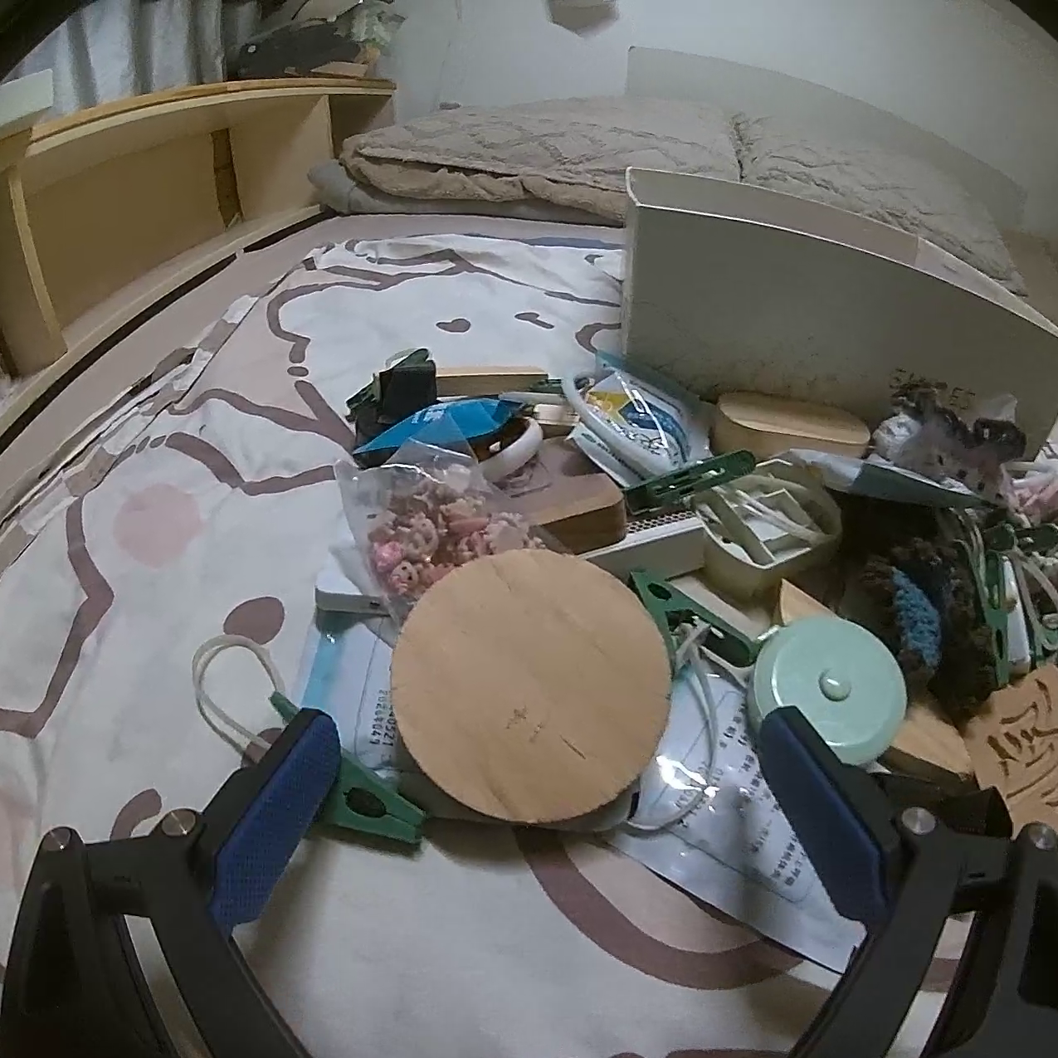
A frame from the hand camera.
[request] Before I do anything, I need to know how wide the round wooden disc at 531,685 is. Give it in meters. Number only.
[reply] 0.065
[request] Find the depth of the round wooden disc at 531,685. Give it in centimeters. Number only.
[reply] 11.3
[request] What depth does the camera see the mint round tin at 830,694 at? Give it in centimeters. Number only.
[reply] 12.1
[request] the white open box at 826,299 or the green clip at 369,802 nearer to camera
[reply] green clip
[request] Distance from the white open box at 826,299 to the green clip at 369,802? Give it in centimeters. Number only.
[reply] 26.7
